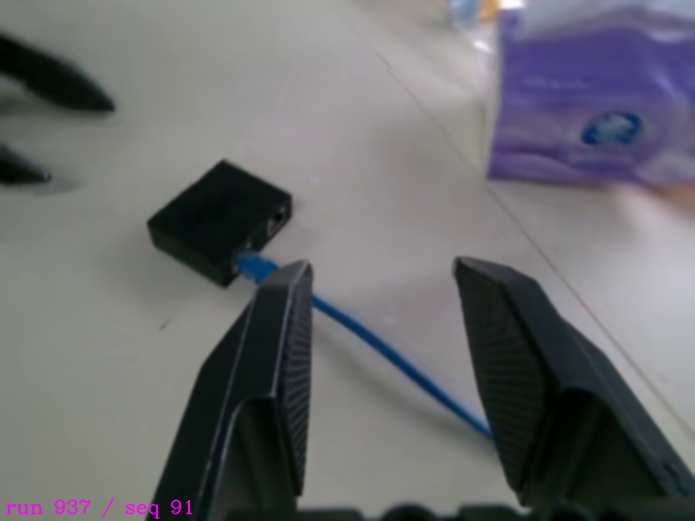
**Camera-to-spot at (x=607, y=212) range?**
The camera is 25.1cm from the spot at (x=607, y=212).

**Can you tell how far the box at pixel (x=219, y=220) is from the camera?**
20.0cm or so.

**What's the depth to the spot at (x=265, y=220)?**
Roughly 20.2cm from the viewpoint.

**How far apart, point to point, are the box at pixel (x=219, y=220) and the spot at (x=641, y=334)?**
Straight line: 20.9cm.

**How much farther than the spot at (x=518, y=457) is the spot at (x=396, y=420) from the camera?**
Close to 8.1cm.

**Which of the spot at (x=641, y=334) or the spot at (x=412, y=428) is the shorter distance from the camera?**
The spot at (x=412, y=428).

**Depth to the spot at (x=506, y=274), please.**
It's roughly 8.2cm from the lens.

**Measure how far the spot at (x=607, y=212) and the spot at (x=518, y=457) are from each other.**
My estimate is 23.1cm.

